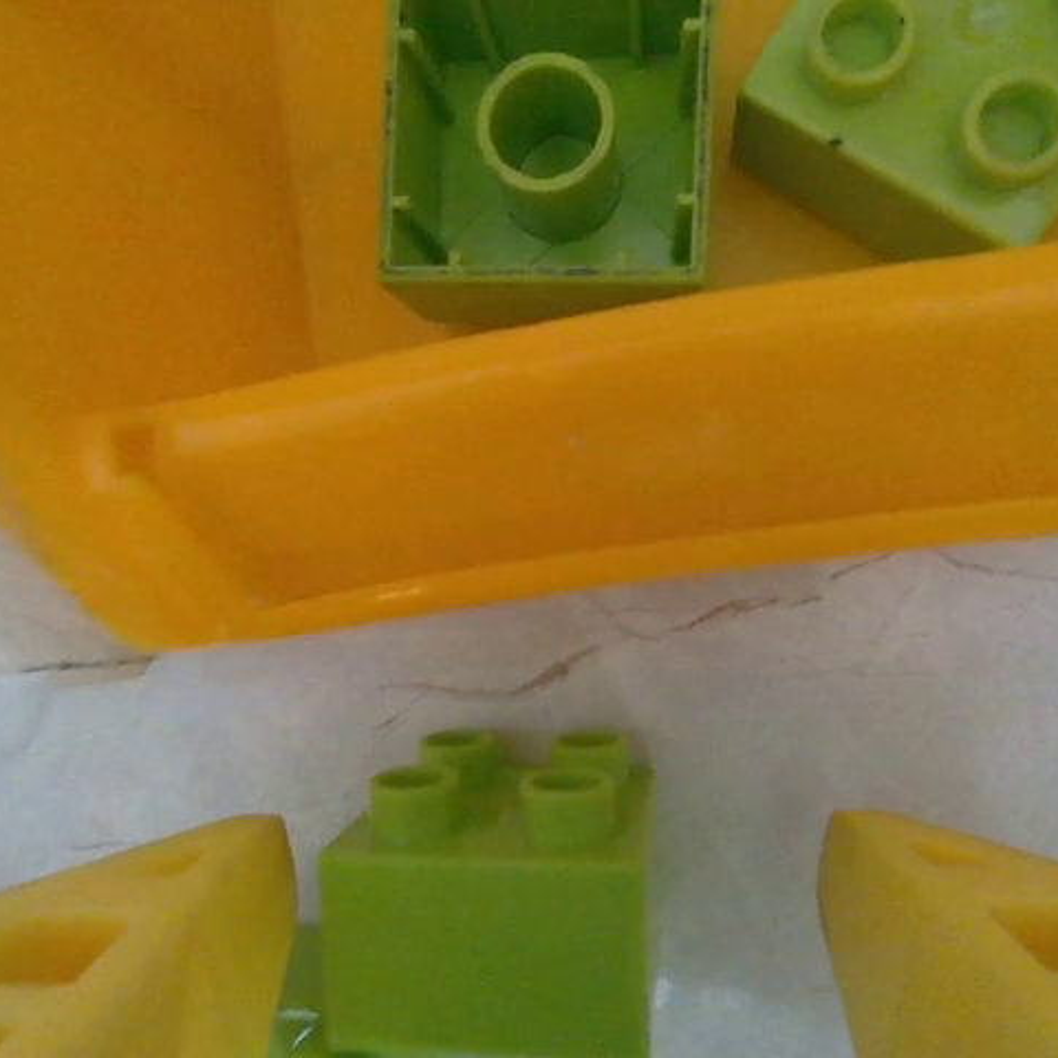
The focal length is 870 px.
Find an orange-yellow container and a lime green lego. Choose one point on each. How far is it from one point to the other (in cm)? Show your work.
Orange-yellow container: at (684, 466), depth ≈ 6.7 cm
Lime green lego: at (488, 904), depth ≈ 8.1 cm
Gap across the image ≈ 4.3 cm
Depth gap = 8.1 − 6.7 = 1.4 cm
Total distance = √(gap across the image² + depth gap²) = √(4.3² + 1.4²) = 4.5 cm
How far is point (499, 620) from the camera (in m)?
0.112
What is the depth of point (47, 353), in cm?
6.3
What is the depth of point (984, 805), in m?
0.102
